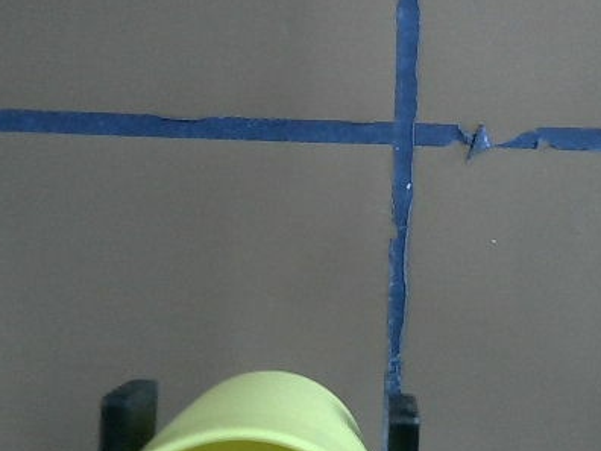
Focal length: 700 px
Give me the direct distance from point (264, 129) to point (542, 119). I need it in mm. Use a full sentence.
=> The segment joining point (264, 129) and point (542, 119) has a length of 123 millimetres.
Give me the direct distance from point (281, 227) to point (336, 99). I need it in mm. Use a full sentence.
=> The segment joining point (281, 227) and point (336, 99) has a length of 62 millimetres.
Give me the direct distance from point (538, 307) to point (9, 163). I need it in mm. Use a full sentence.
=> The segment joining point (538, 307) and point (9, 163) has a length of 249 millimetres.
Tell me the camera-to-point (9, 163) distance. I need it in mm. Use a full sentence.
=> Point (9, 163) has a depth from the camera of 330 millimetres.
